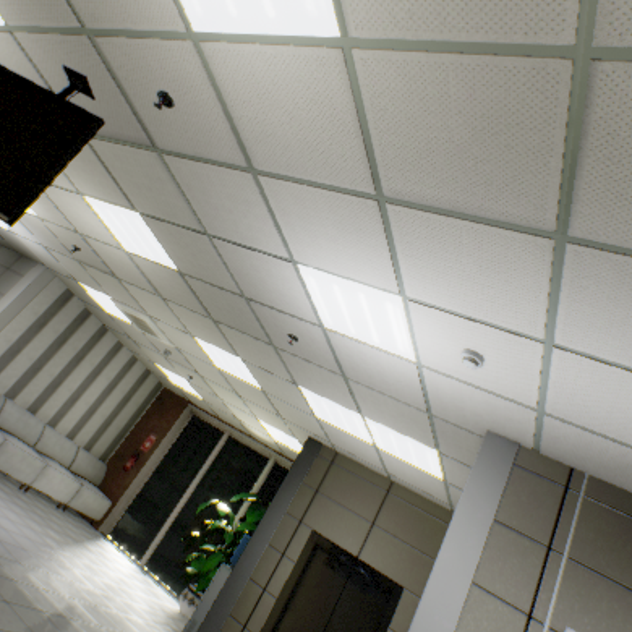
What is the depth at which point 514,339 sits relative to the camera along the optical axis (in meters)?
3.52

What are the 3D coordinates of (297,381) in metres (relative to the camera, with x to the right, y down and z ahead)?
(-0.24, 0.79, 7.02)

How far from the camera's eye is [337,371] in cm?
588

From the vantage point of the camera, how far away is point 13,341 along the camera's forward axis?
10.00 metres

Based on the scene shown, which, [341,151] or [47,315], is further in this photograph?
[47,315]

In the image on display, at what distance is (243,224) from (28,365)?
821cm

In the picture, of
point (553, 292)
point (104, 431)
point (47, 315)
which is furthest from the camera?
point (104, 431)

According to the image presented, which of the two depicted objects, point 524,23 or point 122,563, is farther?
point 122,563

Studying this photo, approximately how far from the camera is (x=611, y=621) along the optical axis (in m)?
4.07

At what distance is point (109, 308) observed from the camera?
989cm

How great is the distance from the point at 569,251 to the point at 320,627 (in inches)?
276

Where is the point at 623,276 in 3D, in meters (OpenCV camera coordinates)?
(1.51, -0.21, 2.56)

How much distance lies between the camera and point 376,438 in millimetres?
7139

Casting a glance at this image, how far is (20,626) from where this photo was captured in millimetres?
4696

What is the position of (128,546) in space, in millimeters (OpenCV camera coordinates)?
(-4051, 4842, 12109)

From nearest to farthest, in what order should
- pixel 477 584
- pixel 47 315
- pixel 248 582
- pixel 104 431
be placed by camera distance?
pixel 477 584, pixel 248 582, pixel 47 315, pixel 104 431

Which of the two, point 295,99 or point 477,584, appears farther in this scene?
point 477,584

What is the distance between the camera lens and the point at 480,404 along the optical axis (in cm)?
461

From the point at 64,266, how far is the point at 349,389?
19.5ft

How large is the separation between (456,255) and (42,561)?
21.7ft

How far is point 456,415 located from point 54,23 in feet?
15.2

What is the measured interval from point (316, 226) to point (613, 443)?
265cm

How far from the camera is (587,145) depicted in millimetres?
2052
